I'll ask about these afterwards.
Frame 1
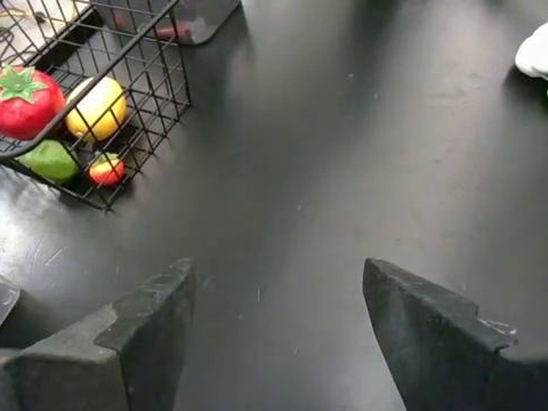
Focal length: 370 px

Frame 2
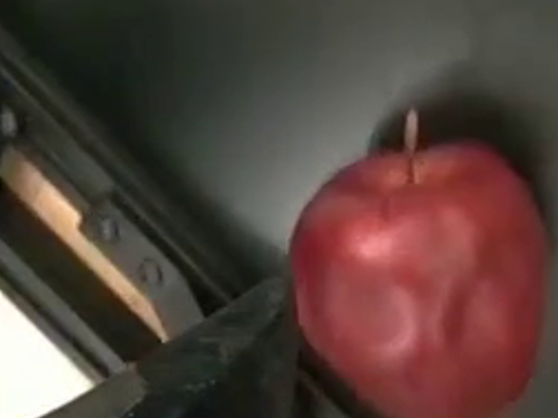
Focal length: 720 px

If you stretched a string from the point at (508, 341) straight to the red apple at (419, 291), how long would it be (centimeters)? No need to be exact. 3
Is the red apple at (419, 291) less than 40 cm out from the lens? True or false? True
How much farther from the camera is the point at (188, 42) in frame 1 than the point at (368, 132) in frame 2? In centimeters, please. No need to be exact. 27
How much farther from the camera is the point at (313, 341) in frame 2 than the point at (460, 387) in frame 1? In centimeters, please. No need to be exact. 12
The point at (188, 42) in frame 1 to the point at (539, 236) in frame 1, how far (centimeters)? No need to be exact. 44
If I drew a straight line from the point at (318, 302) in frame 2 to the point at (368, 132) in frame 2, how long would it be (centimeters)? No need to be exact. 6
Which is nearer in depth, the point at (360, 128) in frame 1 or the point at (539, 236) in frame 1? point at (539, 236) in frame 1
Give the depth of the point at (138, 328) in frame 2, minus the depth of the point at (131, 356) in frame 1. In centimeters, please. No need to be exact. 22
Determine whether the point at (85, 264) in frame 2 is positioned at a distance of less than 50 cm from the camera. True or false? True
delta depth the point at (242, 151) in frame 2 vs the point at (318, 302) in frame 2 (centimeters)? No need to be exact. 6
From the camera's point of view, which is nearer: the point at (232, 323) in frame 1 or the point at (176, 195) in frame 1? point at (232, 323) in frame 1
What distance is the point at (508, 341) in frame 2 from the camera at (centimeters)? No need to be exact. 17
